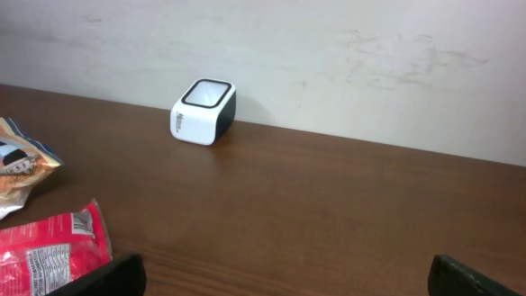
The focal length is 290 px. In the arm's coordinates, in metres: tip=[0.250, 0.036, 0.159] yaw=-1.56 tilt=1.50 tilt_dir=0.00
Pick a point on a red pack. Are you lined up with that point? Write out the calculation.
Red pack: at (55, 247)
Spot straight below the gripper: below the image
Error right in the image ~ -0.188 m
Error up in the image ~ 0.114 m
Image right, in the arm's axes = (cos(yaw), sin(yaw)) = (cos(-1.56), sin(-1.56)) = (0.011, -1.000)
Image up, in the arm's axes = (-sin(yaw), cos(yaw)) = (1.000, 0.011)
Move = error right * image right + error up * image up = -0.188 * (0.011, -1.000) + 0.114 * (1.000, 0.011) = (0.112, 0.189) m
Goal = tip + move = (0.250, 0.036) + (0.112, 0.189) = (0.362, 0.225) m
Distance to move = sqrt(0.112**2 + 0.189**2) = 0.220 m
Lined up (within 0.02 m)? 0.220 >= 0.02, so no
